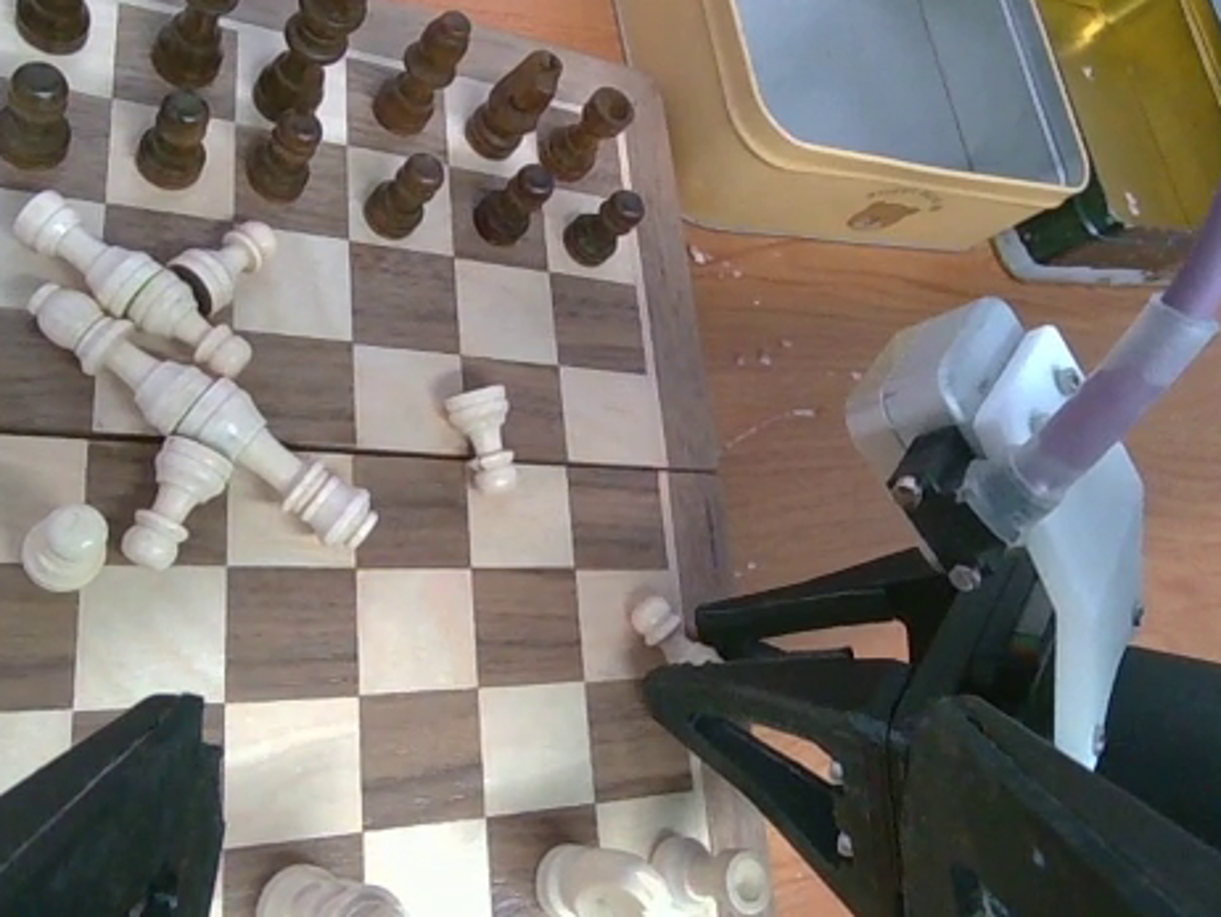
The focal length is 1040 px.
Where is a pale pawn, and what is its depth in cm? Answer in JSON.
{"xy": [130, 284], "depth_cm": 22.8}
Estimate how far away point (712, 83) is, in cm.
34.7
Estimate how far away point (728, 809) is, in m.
0.28
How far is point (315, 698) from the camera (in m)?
0.23
